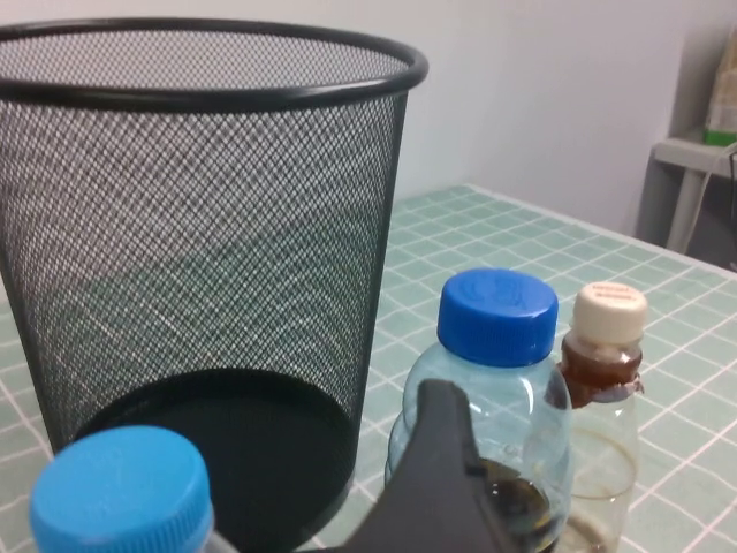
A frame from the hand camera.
The depth at the point at [260, 24] is 40.2 centimeters.
The distance between the lens and the point at [709, 86] is 132.0 centimeters.
The camera's distance to the point at [653, 240] comes out to 142.5 centimeters.
Looking through the camera, the point at [145, 157] is about 26.0 centimeters away.
